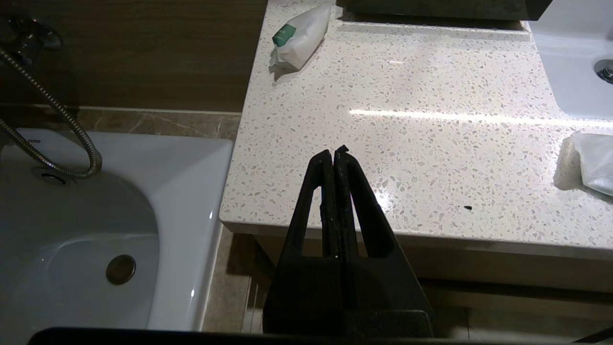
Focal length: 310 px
Q: Depth reading at the spot at pixel (467, 94)? A rough figure will do. Answer in a sentence.
A: The distance from the camera to the spot at pixel (467, 94) is 32 cm.
Q: How much distance separates the camera from the spot at pixel (579, 260)? A rough figure will do. Answer in a sentence.
A: Relative to the camera, the spot at pixel (579, 260) sits at a depth of 28 cm.
Q: So how far is the spot at pixel (475, 141) from the spot at pixel (490, 195)? A rough figure will do. Answer in a sentence.
A: The vector from the spot at pixel (475, 141) to the spot at pixel (490, 195) has a length of 6 cm.
Q: Which is nearest the camera out of the spot at pixel (490, 195) and the spot at pixel (576, 36)? Answer in a sentence.
A: Between the spot at pixel (490, 195) and the spot at pixel (576, 36), the one more in the foreground is the spot at pixel (490, 195).
Q: How far apart are the spot at pixel (16, 267) and the spot at pixel (467, 94) in real space, point to point? A rough figure will do. Answer in a sentence.
A: The vector from the spot at pixel (16, 267) to the spot at pixel (467, 94) has a length of 97 cm.
